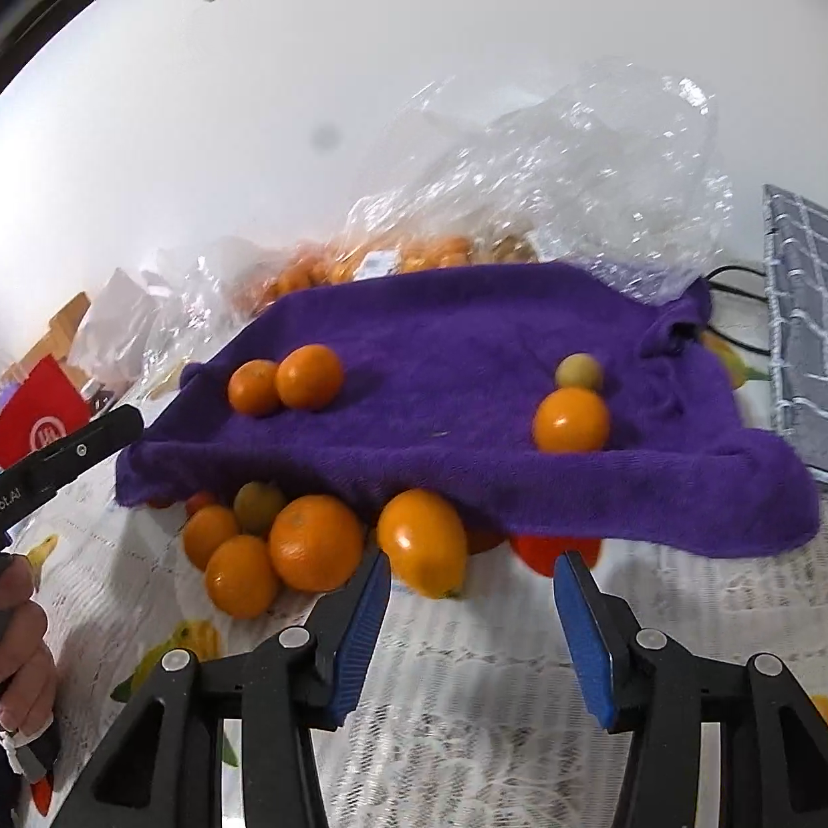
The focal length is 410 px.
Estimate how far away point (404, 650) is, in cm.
13.4
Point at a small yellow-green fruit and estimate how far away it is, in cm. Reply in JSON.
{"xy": [579, 369], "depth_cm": 19.7}
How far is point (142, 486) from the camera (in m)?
0.206
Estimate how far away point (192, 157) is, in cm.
38.3
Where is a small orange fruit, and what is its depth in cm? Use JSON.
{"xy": [571, 420], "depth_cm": 16.2}
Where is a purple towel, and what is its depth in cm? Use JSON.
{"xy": [464, 348], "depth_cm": 26.4}
